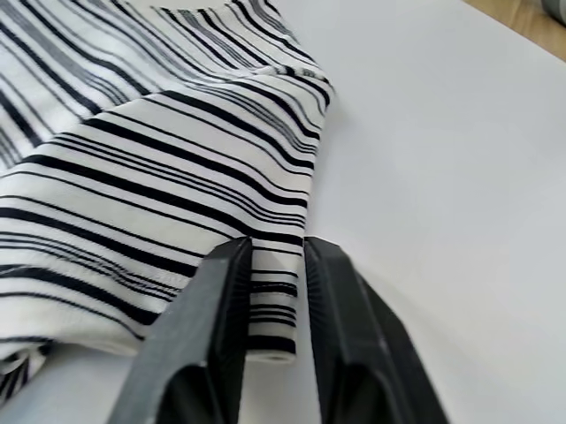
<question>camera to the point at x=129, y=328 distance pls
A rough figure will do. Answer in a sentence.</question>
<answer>Seen from the camera, the point at x=129, y=328 lies at a depth of 8 cm.</answer>
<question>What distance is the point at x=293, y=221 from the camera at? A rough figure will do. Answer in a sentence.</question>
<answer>Looking through the camera, the point at x=293, y=221 is about 11 cm away.</answer>
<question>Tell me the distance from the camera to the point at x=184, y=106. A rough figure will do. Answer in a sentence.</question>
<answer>In camera coordinates, the point at x=184, y=106 has a depth of 10 cm.</answer>
